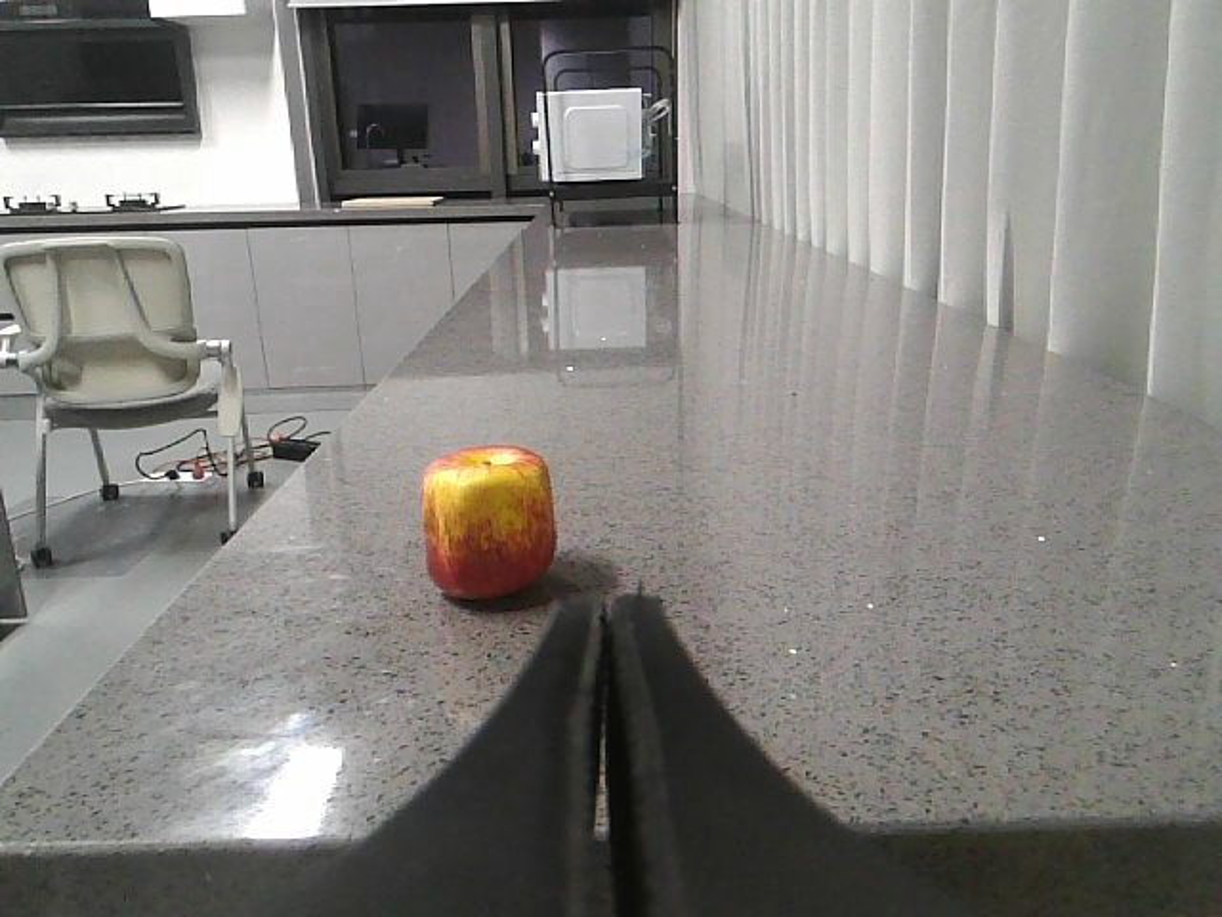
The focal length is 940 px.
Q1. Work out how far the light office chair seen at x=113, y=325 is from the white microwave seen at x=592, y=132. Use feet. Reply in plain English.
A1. Straight-line distance, the light office chair seen at x=113, y=325 to the white microwave seen at x=592, y=132: 4.6 feet.

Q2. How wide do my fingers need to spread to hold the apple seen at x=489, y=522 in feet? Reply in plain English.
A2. To fit around the apple seen at x=489, y=522, the fingers should spread 0.2 feet.

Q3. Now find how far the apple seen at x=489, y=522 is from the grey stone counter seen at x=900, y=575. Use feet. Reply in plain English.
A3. distance from the grey stone counter seen at x=900, y=575 to the apple seen at x=489, y=522 is roughly 0.7 feet

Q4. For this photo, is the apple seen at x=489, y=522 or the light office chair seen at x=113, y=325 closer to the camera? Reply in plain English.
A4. Depth-wise, of the apple seen at x=489, y=522 and the light office chair seen at x=113, y=325, the nearer is the apple.

